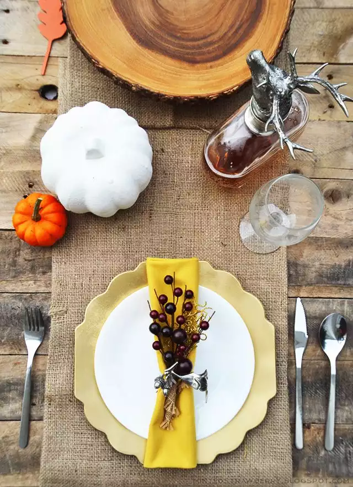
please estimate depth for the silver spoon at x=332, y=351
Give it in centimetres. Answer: Approximately 95.3 cm.
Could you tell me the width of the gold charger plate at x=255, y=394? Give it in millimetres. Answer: I'd put it at 314 mm.
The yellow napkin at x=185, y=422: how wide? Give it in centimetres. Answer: Around 7.1 cm across.
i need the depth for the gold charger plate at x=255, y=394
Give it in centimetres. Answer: The camera is 90.2 cm from the gold charger plate at x=255, y=394.
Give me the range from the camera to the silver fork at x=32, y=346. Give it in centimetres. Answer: Maybe 93.8 cm.
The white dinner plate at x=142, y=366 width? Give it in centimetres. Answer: I'd estimate 25.2 cm.
